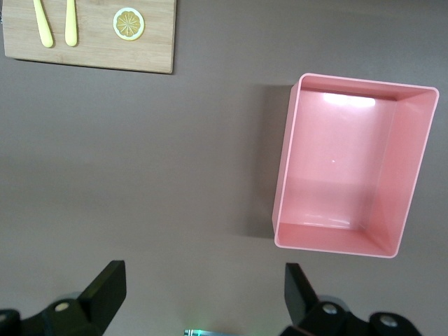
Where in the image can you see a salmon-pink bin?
(283, 175)
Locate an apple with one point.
I'd need a view that shows the apple, and this one doesn't.
